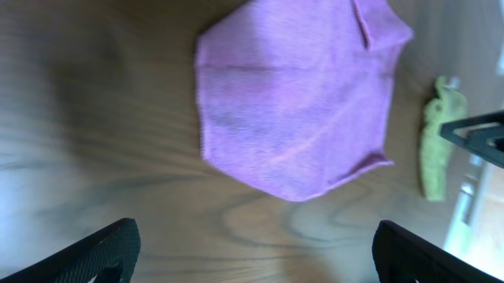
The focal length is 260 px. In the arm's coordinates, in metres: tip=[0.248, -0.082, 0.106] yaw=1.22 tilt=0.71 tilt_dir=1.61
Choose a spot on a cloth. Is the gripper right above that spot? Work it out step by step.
Cloth: pixel (296, 57)
Going straight down, the gripper lands at: (150, 160)
Offset right in the picture: about 0.144 m
Offset up in the picture: about 0.084 m
Picture right, in the arm's axes = (cos(yaw), sin(yaw)) = (cos(1.22), sin(1.22)) = (0.344, 0.939)
Picture up, in the arm's axes = (-sin(yaw), cos(yaw)) = (-0.939, 0.344)
Move = offset right * picture right + offset up * picture up = 0.144 * (0.344, 0.939) + 0.084 * (-0.939, 0.344) = (-0.029, 0.164) m
New position = tip + move = (0.248, -0.082) + (-0.029, 0.164) = (0.219, 0.082) m
Distance to move = sqrt((-0.029)^2 + 0.164^2) = 0.167 m
Lined up (within 0.02 m)? 0.167 >= 0.02, so no
